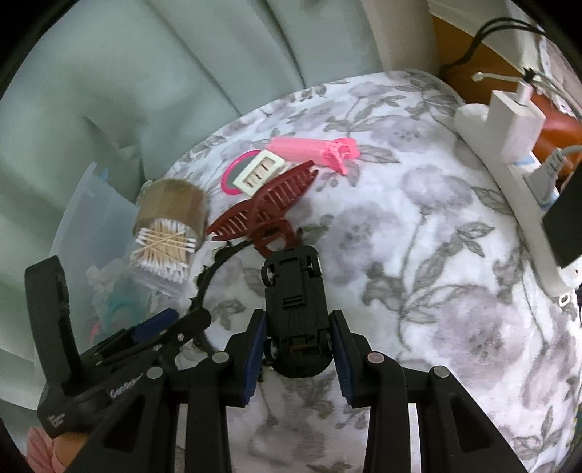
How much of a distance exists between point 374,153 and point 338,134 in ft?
0.18

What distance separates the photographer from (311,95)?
0.889ft

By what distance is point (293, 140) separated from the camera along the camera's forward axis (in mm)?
212

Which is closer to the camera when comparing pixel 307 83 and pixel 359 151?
pixel 359 151

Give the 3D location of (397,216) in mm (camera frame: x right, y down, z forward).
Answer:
(77, -30, 155)

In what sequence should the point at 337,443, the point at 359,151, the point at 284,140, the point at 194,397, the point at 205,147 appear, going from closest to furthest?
the point at 194,397 → the point at 337,443 → the point at 359,151 → the point at 284,140 → the point at 205,147

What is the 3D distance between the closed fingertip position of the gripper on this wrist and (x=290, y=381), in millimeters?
56

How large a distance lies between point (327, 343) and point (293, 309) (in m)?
0.03

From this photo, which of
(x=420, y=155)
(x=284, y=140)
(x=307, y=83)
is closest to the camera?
(x=420, y=155)

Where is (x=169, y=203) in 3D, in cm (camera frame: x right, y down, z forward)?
(-12.7, -5.3, 19.7)

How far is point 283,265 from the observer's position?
0.415 ft

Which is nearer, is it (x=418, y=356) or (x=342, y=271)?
(x=418, y=356)

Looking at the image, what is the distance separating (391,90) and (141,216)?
33.8cm

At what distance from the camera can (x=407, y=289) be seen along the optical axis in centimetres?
13.4

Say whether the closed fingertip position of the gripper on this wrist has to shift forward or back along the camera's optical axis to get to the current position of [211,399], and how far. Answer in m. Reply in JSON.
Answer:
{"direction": "back", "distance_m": 0.074}

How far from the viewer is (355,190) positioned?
0.18m

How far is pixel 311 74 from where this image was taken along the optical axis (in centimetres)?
24.6

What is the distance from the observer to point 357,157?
192mm

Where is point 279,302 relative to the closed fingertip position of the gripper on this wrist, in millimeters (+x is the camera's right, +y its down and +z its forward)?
(-9, -11, -11)

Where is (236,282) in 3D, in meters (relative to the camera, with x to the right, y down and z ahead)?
(-0.053, 0.024, 0.200)

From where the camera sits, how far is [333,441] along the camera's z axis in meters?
0.11

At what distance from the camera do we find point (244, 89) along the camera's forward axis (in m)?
0.26

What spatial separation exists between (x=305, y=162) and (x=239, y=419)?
0.23 metres

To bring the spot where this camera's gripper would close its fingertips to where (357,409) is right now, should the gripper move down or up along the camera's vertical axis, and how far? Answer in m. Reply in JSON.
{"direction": "down", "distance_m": 0.064}

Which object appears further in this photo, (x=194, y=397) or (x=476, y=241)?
(x=476, y=241)

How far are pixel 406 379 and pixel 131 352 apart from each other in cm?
16.6

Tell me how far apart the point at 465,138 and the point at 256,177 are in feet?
0.69
